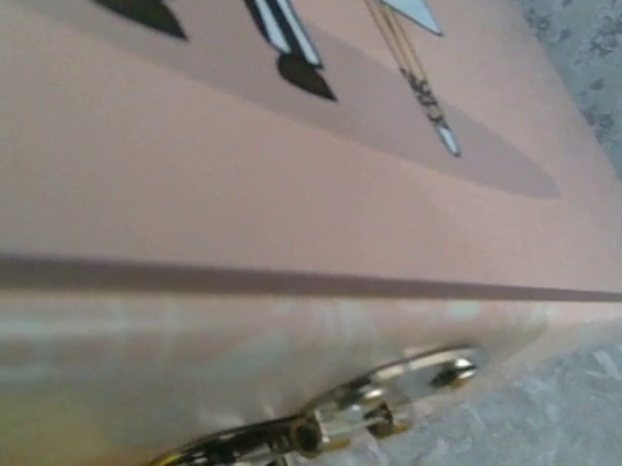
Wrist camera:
Is the spot at x=296, y=106 or the spot at x=548, y=101 the nearer one?
spot at x=296, y=106
Please report the distance between the lens and the spot at x=130, y=457. I need it in inches. Just the number.
2.4
How far away from the viewer does the spot at x=124, y=98 sit, in inches? Just the number.
1.9
Estimate the distance from the camera to the spot at x=536, y=314. I need it in inches. Just the number.
3.0
